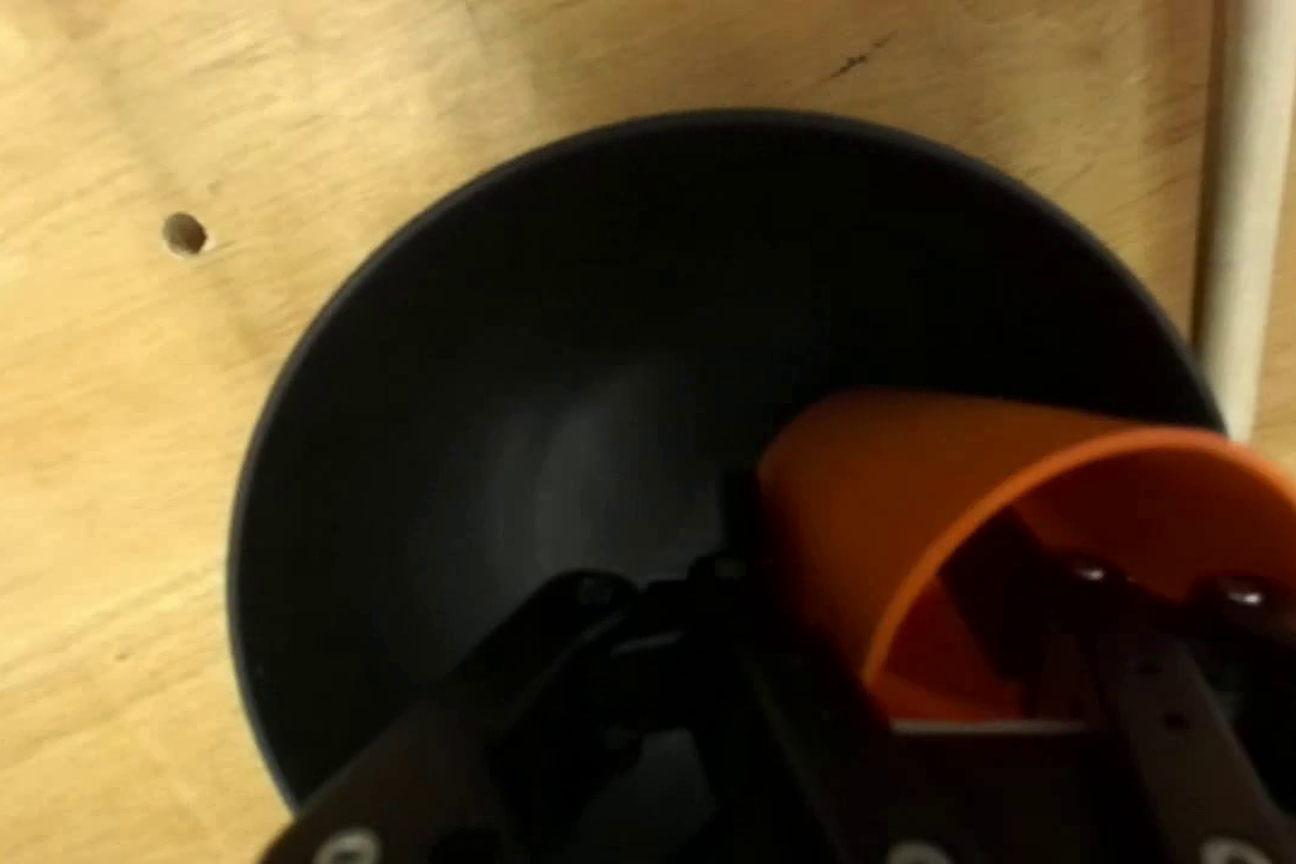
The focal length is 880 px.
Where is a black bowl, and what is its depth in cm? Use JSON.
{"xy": [714, 265], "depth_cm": 18.3}
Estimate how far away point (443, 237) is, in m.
0.133
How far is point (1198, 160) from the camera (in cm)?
19.0
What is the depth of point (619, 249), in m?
0.169
